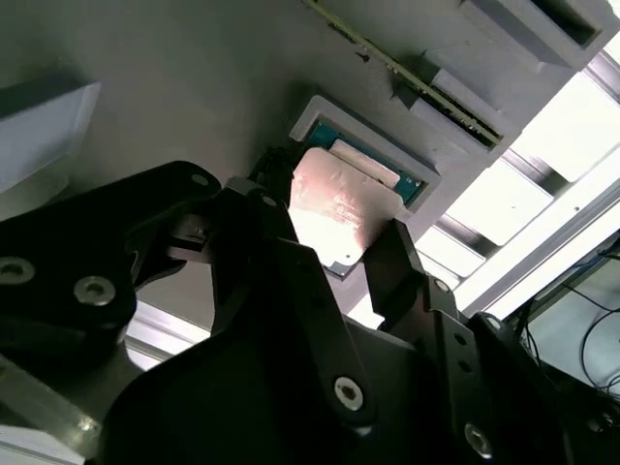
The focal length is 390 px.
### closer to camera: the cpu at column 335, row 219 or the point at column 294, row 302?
It's the point at column 294, row 302.

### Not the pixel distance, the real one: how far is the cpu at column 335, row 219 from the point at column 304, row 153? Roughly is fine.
It comes to 0.03 m.

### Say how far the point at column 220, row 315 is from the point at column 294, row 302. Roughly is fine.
The distance is about 0.03 m.

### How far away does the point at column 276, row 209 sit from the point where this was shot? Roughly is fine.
Depth: 0.11 m.

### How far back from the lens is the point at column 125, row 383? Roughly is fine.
That's 0.06 m.

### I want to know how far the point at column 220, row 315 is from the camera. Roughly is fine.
Somewhere near 0.10 m.

